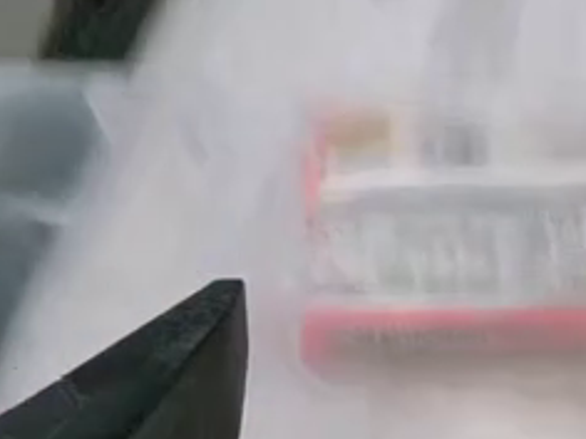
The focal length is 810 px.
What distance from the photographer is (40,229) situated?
0.902ft

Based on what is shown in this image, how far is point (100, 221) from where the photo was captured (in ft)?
1.298

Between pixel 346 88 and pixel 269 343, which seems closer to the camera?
pixel 269 343

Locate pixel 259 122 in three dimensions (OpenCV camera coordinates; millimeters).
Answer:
(-16, -49, 409)

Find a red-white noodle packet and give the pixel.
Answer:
(455, 241)

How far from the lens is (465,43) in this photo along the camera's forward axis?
0.412 meters

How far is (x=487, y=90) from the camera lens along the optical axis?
39.2cm

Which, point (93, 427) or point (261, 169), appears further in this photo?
point (261, 169)

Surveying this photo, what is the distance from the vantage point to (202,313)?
0.312ft

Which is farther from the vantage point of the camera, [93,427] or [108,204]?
[108,204]

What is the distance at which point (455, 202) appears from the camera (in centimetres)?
34.8

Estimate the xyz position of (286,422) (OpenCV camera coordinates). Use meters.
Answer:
(-0.002, 0.079, 0.317)

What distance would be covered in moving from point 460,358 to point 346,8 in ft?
0.712

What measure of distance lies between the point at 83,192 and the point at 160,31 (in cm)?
23.2

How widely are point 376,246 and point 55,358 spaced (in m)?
0.147

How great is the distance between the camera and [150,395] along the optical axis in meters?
0.074

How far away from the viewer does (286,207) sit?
37.7 centimetres

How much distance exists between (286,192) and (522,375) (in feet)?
0.454
